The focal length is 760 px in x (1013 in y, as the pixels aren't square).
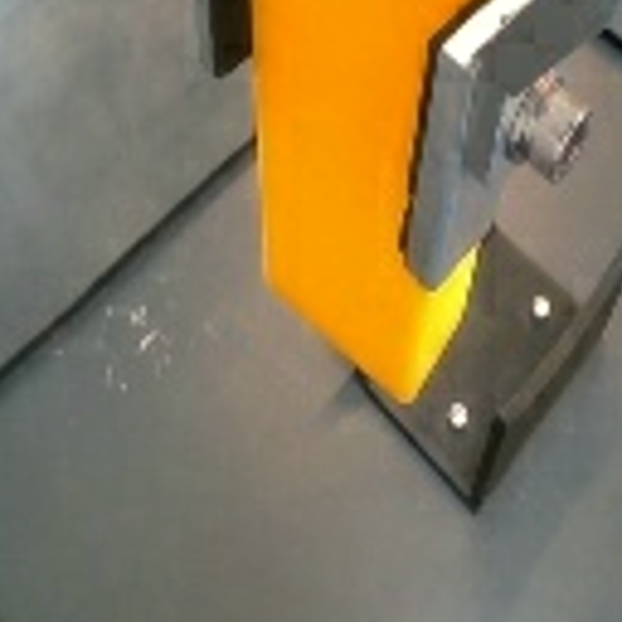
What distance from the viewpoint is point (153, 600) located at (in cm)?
37.9

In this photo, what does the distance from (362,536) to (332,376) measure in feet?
0.24

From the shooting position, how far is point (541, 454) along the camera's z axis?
1.368 feet

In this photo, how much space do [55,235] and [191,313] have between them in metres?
0.09

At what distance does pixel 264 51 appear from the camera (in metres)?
0.15

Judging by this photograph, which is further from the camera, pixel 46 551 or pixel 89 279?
pixel 89 279

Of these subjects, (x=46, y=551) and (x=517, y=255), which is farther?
(x=517, y=255)

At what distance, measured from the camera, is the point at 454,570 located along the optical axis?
1.275 ft

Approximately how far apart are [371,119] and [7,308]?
33.4 centimetres

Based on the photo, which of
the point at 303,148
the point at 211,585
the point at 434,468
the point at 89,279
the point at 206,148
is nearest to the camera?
the point at 303,148

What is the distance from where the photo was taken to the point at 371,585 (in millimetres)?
385

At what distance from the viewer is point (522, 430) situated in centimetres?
38.3

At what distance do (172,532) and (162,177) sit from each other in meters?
0.17

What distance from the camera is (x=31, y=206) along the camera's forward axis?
0.43 metres

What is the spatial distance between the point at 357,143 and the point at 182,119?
1.114 feet

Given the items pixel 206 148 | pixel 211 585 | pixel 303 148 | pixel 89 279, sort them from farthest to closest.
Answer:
pixel 206 148, pixel 89 279, pixel 211 585, pixel 303 148

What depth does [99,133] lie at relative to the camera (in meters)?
0.45

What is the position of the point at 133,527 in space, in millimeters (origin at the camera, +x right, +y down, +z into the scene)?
(-92, 84, 395)

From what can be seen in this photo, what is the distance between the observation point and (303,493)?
15.93 inches

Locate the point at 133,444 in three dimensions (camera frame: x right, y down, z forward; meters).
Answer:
(-0.097, 0.055, 0.415)

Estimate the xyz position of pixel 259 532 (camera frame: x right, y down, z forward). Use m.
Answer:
(-0.027, 0.086, 0.395)

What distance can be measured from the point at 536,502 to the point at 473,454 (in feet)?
0.12
